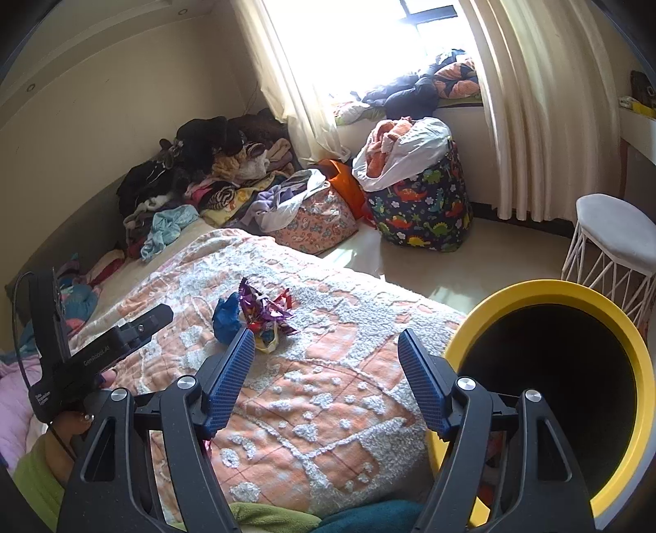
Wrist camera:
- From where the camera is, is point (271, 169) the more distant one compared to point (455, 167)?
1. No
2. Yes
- 2
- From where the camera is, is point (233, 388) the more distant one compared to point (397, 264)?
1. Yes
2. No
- 2
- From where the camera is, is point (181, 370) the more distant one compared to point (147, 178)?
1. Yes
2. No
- 2
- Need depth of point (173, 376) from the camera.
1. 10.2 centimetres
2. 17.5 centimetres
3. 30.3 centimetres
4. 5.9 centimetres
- 3
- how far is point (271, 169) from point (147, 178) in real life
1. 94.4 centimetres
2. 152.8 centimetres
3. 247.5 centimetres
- 1
